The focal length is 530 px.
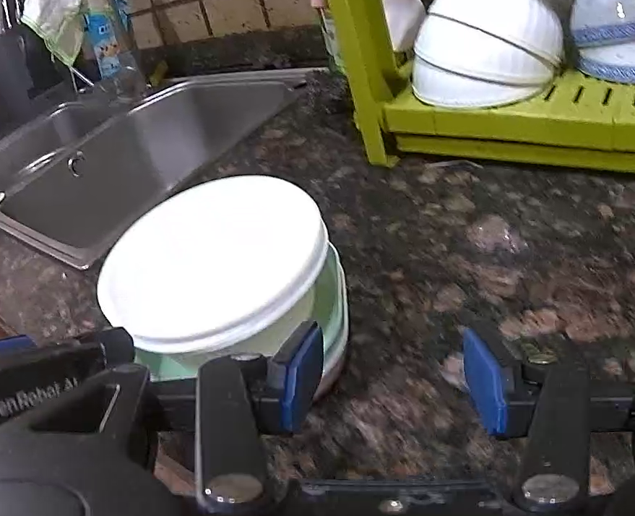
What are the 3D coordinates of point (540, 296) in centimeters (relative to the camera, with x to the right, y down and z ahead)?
(13.2, 2.5, 30.4)

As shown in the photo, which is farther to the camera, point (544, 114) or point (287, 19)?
point (287, 19)

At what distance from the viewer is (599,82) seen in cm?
38.8

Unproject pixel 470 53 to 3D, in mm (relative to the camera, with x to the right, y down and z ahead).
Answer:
(114, -155, 377)

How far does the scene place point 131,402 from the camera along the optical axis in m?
0.081

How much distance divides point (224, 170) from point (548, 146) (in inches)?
13.35

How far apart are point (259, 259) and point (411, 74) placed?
0.285 m

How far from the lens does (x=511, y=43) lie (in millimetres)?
366

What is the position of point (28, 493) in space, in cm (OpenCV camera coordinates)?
(-3.6, 2.9, 5.4)

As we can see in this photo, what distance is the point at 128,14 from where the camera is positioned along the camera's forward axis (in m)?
1.043

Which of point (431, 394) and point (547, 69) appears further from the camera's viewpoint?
point (547, 69)

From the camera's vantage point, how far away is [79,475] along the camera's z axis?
0.194 feet

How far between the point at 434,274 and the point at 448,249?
0.087 ft

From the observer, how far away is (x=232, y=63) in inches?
36.10

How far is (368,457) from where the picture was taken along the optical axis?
0.847ft

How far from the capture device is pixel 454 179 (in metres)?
0.432

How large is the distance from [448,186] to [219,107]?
58.5 cm

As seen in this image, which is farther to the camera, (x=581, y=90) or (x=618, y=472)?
(x=581, y=90)

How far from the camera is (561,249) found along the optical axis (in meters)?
0.329

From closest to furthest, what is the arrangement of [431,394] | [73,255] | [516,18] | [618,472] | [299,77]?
[618,472], [431,394], [516,18], [73,255], [299,77]

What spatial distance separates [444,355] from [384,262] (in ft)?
0.328

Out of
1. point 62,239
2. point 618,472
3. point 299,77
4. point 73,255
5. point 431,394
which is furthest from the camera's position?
point 62,239

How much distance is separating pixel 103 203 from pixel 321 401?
2.455ft
